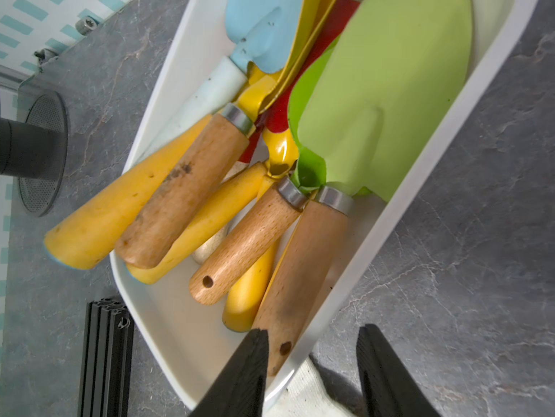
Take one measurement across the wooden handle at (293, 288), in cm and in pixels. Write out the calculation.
Actual size: about 2.4 cm
Opposite edges: (271, 279), (315, 298)
Size in pixels = sqrt((315 - 271)^2 + (298 - 279)^2) = 48 px
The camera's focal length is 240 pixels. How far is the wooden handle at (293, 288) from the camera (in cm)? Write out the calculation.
Depth = focal length * actual size / size in pixels = 240 * 2.4 / 48 = 12.0 cm
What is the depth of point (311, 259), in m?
0.117
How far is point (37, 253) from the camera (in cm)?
39.1
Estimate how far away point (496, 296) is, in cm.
12.6
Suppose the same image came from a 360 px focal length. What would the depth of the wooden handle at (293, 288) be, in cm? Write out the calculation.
Depth = focal length * actual size / size in pixels = 360 * 2.4 / 48 = 18.0 cm
